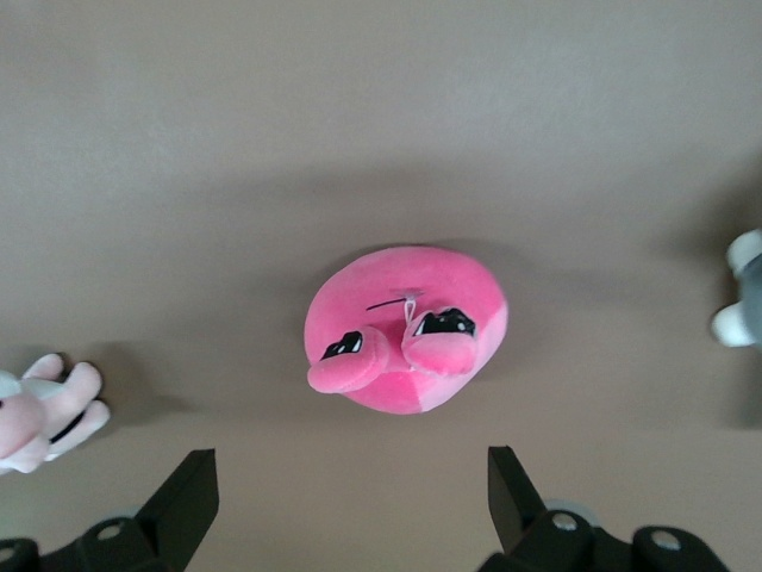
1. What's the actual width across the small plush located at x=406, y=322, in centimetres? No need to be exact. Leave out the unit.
18
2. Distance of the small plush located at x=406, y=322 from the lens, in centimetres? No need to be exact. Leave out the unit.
35
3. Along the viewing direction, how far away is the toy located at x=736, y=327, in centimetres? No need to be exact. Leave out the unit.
43
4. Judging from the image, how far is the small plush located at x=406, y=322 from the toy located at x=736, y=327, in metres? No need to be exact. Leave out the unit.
0.33
